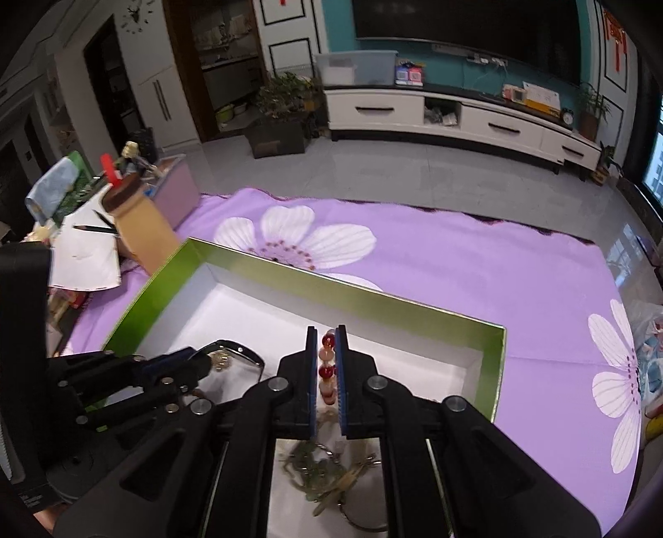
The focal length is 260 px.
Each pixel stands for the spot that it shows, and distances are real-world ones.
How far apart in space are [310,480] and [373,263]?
0.712ft

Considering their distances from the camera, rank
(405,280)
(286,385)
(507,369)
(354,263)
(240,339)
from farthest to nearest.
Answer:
(354,263) → (405,280) → (240,339) → (507,369) → (286,385)

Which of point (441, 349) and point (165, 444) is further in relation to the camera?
point (441, 349)

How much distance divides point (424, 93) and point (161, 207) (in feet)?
4.893

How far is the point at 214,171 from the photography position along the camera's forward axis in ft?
5.176

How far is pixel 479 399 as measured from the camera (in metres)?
0.123

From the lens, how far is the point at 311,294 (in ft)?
0.630

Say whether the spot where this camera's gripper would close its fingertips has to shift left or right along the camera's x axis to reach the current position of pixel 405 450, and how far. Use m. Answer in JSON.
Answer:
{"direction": "right", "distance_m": 0.017}

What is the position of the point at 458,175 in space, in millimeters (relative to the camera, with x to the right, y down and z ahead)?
(704, -505, 1185)

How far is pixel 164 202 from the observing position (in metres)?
0.330

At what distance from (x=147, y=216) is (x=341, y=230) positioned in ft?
0.803

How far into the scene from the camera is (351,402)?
0.071 metres

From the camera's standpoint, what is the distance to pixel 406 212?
0.320 metres

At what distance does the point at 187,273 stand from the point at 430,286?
0.805 ft

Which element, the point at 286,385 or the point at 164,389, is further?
the point at 164,389

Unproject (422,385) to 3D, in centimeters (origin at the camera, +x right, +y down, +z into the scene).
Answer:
(7.5, 9.3, 17.8)

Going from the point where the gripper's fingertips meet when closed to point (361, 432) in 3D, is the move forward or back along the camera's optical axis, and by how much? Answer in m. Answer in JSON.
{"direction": "back", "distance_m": 0.066}

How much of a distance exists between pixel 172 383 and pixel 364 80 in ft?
5.448

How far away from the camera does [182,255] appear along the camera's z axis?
0.220 meters

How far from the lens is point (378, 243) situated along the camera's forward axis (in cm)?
29.0

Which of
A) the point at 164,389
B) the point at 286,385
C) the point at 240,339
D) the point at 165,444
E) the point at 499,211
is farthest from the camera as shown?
the point at 499,211

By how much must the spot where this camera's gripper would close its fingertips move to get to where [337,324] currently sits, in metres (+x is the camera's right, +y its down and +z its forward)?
(0.007, 0.011, 0.084)

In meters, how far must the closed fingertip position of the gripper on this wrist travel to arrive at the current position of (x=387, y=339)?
0.083

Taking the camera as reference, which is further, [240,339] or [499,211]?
[499,211]

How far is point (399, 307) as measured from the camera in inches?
6.13

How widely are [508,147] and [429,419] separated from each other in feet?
5.922

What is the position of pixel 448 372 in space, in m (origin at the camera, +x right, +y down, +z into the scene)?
(0.099, 0.085, 0.180)
